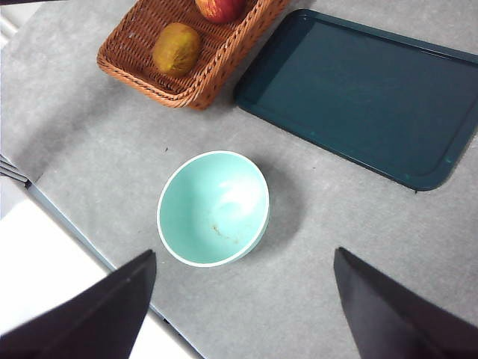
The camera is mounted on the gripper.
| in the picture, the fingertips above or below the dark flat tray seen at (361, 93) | below |
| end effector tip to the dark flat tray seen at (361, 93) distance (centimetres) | 32 |
